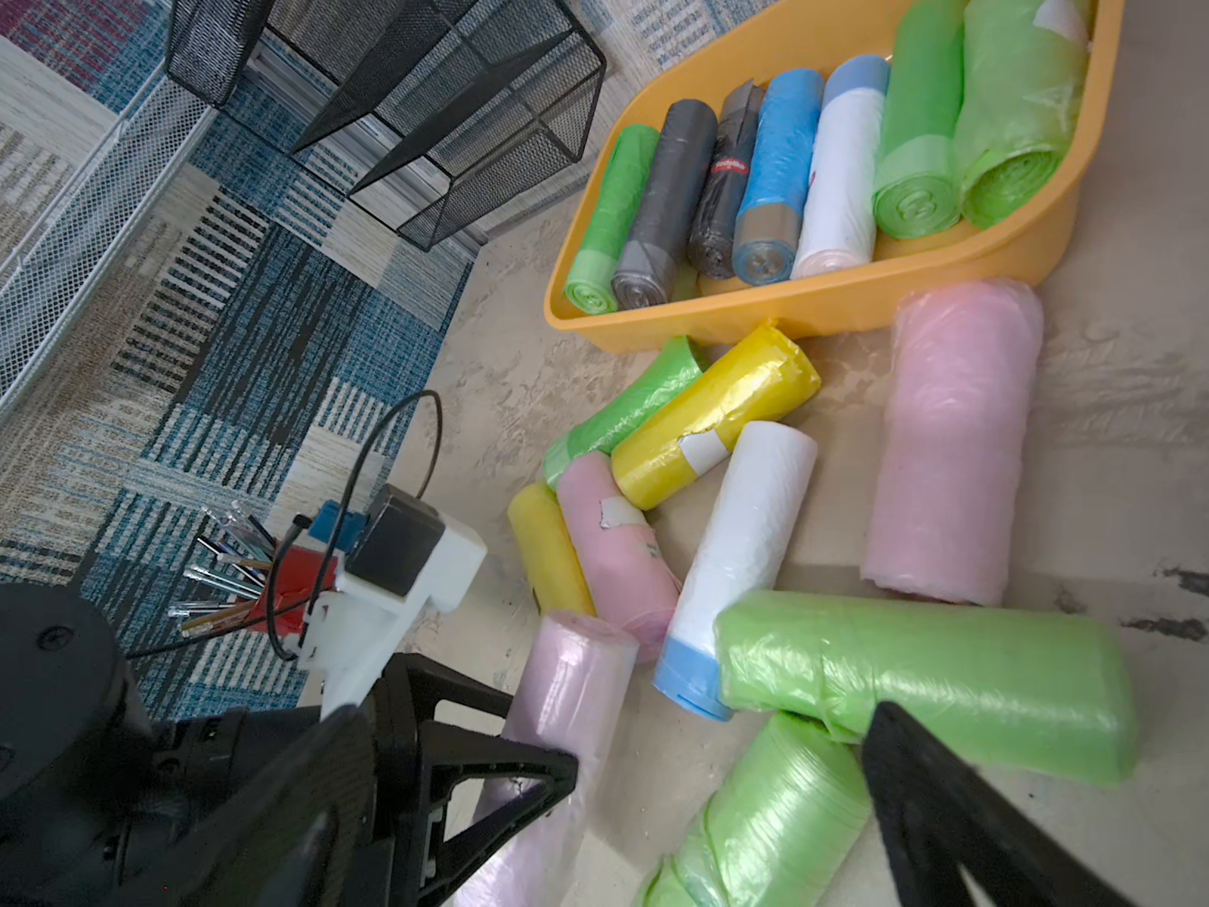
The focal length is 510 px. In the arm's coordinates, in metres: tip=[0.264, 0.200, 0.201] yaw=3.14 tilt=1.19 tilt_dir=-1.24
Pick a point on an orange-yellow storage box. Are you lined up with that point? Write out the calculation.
Orange-yellow storage box: at (839, 306)
Spot straight below the gripper: (907, 792)
Offset right in the picture ≈ 0.042 m, ignoring height (the point only appears left of the landing spot because of the viewpoint)
Offset up in the picture ≈ 0.202 m
Picture right, in the arm's axes = (cos(yaw), sin(yaw)) = (cos(3.14), sin(3.14)) = (-1.000, 0.002)
Picture up, in the arm's axes = (-sin(yaw), cos(yaw)) = (-0.002, -1.000)
Move = offset right · picture right + offset up · picture up = 0.042 · (-1.000, 0.002) + 0.202 · (-0.002, -1.000) = (-0.042, -0.202) m
Target = tip + move = (0.264, 0.200) + (-0.042, -0.202) = (0.222, -0.002) m
Length of the move = √((-0.042)² + (-0.202)²) = 0.206 m
Lined up (within 0.02 m)? 0.206 ≥ 0.02, so no
